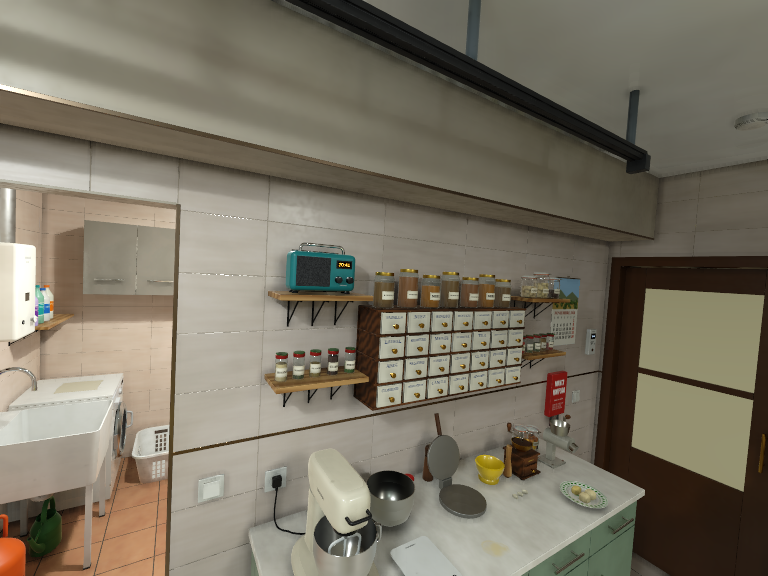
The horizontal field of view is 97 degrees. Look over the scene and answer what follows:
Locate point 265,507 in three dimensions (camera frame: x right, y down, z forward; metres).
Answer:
(-0.468, 0.867, 1.342)

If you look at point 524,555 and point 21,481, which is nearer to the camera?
point 524,555

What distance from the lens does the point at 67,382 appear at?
9.302 ft

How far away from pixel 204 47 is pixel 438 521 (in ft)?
5.961

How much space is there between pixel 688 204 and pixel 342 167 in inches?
92.93

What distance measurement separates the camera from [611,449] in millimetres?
2591

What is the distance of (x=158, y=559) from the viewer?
7.140 feet

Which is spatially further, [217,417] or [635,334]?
[635,334]

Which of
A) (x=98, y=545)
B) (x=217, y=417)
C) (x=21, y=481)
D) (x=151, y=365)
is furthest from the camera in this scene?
(x=151, y=365)

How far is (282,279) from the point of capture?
4.320 ft

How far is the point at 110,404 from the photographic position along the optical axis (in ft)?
7.992

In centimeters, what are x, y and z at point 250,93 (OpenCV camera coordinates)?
(-37.6, -54.8, 95.8)

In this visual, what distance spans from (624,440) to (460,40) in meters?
2.847

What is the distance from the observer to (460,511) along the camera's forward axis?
1448mm

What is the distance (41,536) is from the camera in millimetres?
2142

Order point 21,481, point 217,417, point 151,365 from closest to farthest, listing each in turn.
point 217,417
point 21,481
point 151,365

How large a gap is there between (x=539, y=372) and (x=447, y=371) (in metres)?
1.002

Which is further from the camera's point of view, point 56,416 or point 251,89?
point 56,416

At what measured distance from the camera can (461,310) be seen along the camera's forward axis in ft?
5.209

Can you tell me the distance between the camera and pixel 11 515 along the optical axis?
2388 millimetres

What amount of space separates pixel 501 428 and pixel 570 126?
5.523ft

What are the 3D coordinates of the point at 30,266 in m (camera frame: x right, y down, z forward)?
(-2.169, -0.132, 2.085)

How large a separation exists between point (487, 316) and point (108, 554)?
2.826 m
